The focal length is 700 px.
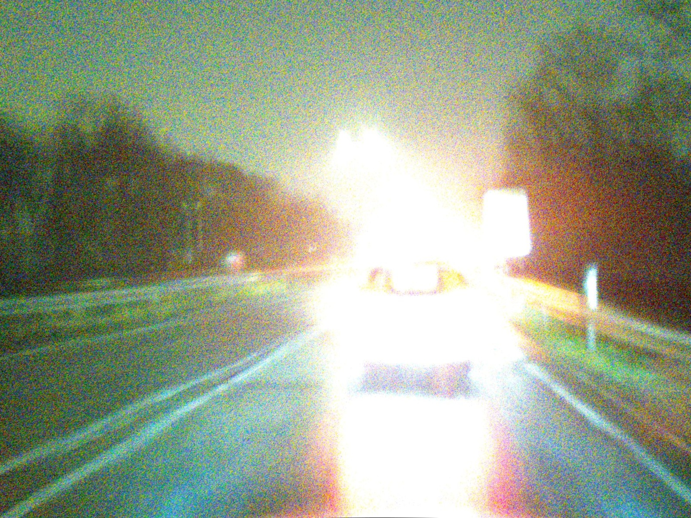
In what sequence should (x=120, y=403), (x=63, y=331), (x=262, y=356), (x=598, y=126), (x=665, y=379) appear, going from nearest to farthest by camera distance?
(x=120, y=403), (x=665, y=379), (x=262, y=356), (x=63, y=331), (x=598, y=126)

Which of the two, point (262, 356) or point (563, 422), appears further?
point (262, 356)

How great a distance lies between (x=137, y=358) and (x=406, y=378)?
478cm

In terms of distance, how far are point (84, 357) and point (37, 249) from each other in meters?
30.9

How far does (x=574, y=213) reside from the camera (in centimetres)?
3866

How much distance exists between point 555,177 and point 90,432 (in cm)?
3671

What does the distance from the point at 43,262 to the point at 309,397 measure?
3640 centimetres

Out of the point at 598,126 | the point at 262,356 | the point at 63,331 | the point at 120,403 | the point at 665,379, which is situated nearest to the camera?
the point at 120,403

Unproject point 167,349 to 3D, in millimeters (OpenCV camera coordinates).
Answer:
(-2967, 1448, 11830)

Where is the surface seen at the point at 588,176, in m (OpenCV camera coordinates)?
(13.62, -4.40, 38.46)

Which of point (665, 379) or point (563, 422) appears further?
point (665, 379)

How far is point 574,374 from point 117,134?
40.9 m

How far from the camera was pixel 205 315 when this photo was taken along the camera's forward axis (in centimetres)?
1834

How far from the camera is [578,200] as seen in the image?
38624 mm

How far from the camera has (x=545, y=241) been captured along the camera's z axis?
128ft

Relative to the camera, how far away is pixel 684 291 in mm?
18789

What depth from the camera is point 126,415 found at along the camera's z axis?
7.08m

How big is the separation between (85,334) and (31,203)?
33753mm

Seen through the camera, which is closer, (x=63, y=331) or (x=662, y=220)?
(x=63, y=331)

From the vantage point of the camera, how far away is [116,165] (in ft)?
145

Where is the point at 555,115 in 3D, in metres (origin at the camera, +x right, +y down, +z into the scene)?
(11.73, -7.63, 38.45)

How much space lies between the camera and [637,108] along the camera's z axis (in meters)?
36.7

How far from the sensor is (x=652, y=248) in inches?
670
